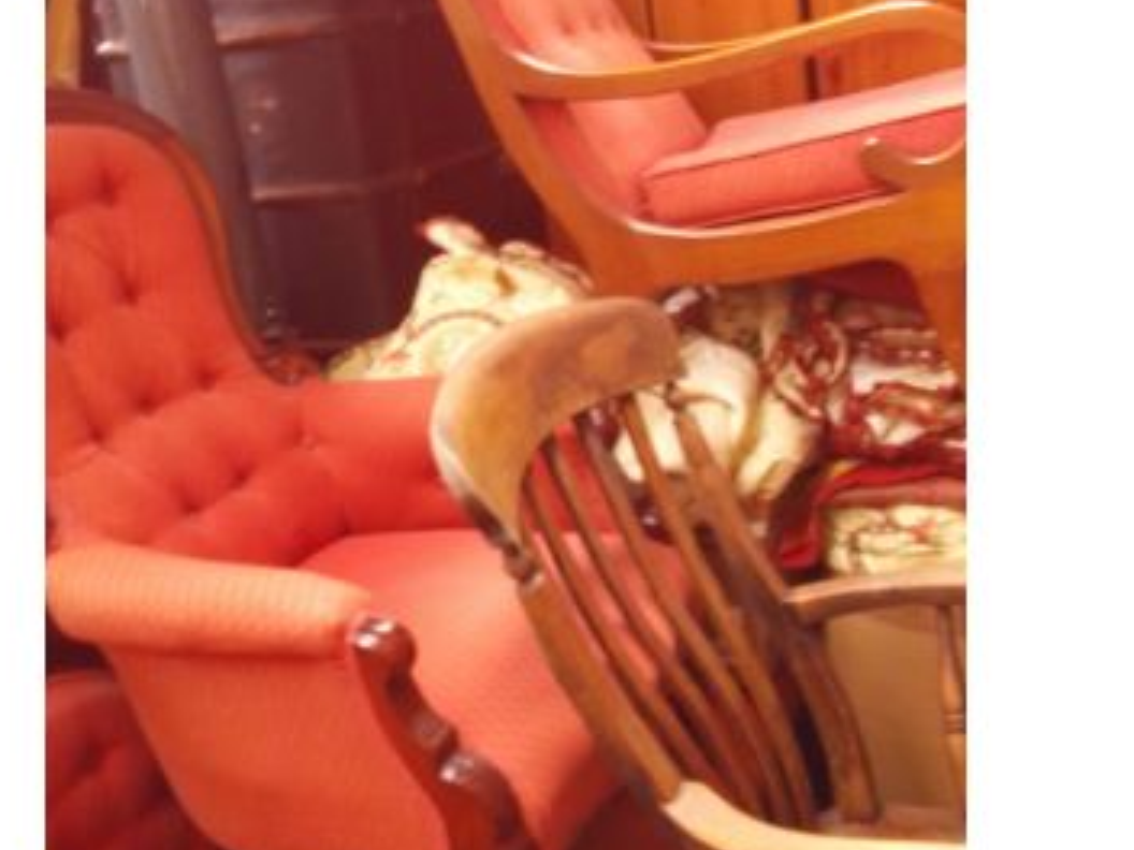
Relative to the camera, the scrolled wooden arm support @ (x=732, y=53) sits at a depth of 2.6 m.
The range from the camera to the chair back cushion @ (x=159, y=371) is 2.6 m.
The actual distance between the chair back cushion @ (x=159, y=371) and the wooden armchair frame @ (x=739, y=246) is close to 0.7 m.
